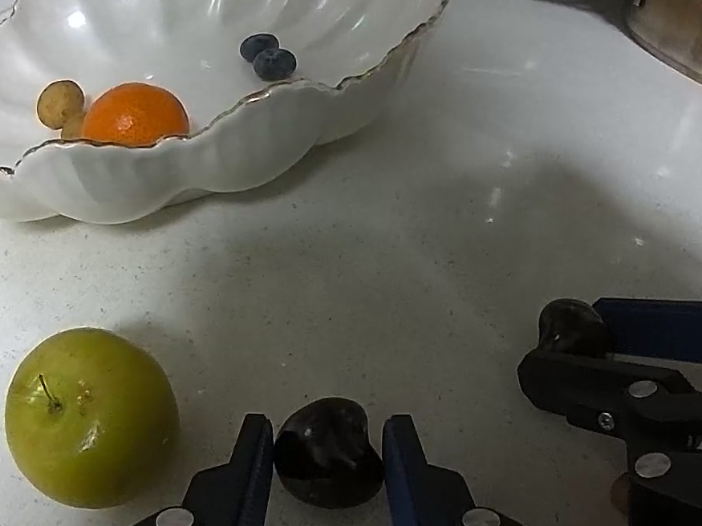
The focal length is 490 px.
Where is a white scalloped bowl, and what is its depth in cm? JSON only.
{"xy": [169, 21], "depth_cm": 29.3}
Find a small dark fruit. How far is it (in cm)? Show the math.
Pixel: (325, 459)
Edge pixels: (308, 404), (342, 507)
Size in the image = √((342 - 308)² + (507 - 404)²) = 108 px
Real size ≈ 2.8 cm
Depth = focal length × real size / size in the image = 490 × 2.8 / 108 = 12.7 cm
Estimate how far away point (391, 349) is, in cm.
16.0
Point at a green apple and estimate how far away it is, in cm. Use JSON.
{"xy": [93, 422], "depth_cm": 10.3}
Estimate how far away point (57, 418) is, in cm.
10.2
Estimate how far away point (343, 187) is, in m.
0.207
